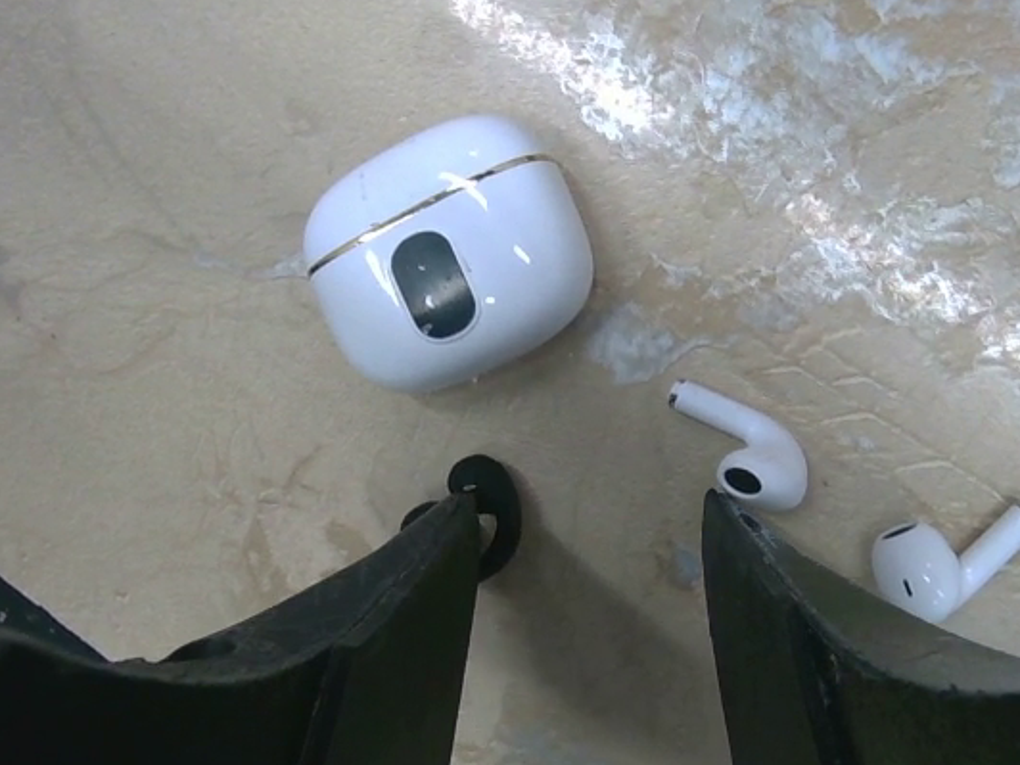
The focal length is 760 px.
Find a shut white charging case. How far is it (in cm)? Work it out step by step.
Position in the image: (449, 248)
Endpoints: (324, 317), (570, 194)
Size in pixels = √((570 − 324)² + (317 − 194)²) = 275 px
Physical size ≈ 5.2 cm
Distance = focal length × physical size / size in pixels = 760 × 5.2 / 275 = 14.4 cm
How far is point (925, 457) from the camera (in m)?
0.14
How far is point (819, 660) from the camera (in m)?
0.07
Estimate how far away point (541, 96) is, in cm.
15.0
